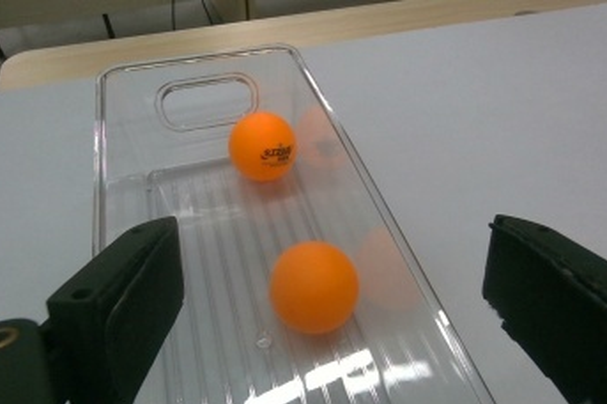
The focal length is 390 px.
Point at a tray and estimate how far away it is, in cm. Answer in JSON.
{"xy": [241, 371], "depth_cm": 17.5}
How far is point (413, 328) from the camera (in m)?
0.187
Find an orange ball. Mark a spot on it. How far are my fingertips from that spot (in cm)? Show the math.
Where the fingertips would meet: at (328, 238), depth ≈ 11.4 cm
Orange ball: at (315, 277), depth ≈ 15.7 cm
Ahead = object depth − fingertip depth = 15.7 − 11.4 = 4.3 cm
Right of the fingertips ≈ -0.1 cm
Down from the fingertips ≈ 1.9 cm
Distance = √(ahead² + right² + down²) = √(4.3² + (-0.1)² + 1.9²) = 4.7 cm
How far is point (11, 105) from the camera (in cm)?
28.2
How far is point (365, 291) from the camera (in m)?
0.199
